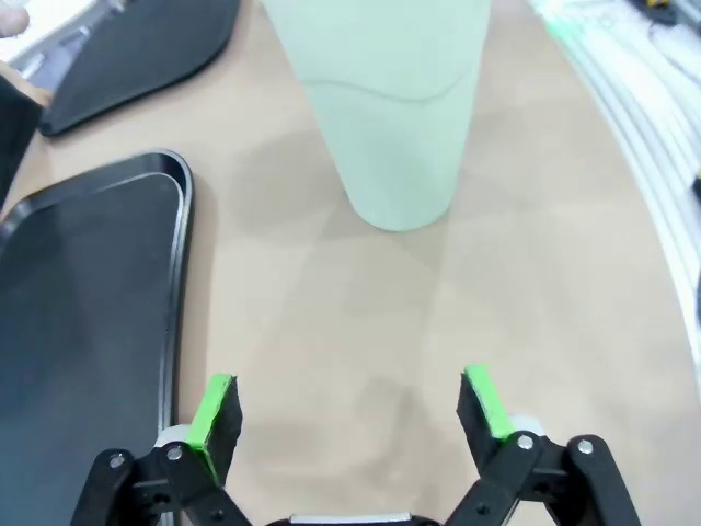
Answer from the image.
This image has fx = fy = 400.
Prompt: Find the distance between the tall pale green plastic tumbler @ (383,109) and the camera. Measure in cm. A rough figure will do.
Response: roughly 14 cm

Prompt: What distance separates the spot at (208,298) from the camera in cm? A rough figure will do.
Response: roughly 23 cm

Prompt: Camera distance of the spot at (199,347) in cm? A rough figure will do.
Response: roughly 22 cm

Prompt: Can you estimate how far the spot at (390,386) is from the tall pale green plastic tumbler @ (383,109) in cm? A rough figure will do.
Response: roughly 13 cm

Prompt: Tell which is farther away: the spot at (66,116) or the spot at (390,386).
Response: the spot at (66,116)

